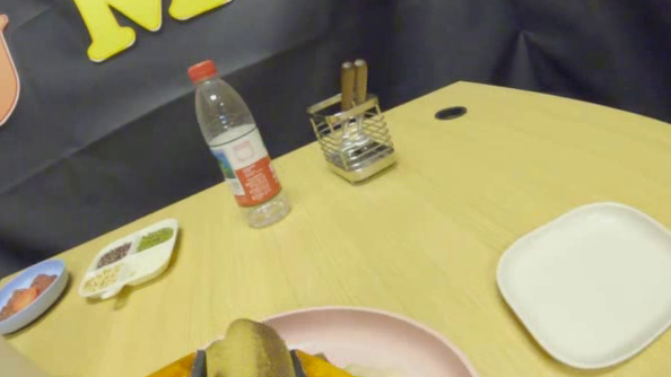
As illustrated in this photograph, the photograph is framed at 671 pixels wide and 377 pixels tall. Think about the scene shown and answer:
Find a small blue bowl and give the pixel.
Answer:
[26,294]

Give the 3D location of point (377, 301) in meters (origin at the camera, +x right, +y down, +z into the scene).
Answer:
(0.036, 0.100, 0.270)

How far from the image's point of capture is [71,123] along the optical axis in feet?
2.047

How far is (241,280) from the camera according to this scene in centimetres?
35.1

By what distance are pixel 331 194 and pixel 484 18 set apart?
30.34 inches

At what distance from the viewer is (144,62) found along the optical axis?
65.3cm

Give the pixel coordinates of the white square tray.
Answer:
(599,282)

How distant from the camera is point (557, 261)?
22.4 cm

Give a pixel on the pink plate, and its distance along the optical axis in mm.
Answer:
(414, 361), 181 mm

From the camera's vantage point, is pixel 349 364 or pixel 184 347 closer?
pixel 349 364

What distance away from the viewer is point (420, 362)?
0.178 metres

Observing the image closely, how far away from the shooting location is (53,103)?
595mm

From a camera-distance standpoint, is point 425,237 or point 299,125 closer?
point 425,237

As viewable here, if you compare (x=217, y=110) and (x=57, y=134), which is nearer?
(x=217, y=110)

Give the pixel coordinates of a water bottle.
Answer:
(241,147)

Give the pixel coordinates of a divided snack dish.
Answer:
(131, 255)

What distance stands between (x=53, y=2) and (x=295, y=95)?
2.076ft

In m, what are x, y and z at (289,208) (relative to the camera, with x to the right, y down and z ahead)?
(-0.058, 0.029, 0.461)

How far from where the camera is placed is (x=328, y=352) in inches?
8.32

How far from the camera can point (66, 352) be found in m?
0.290

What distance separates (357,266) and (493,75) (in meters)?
0.839

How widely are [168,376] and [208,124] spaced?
1.098 feet
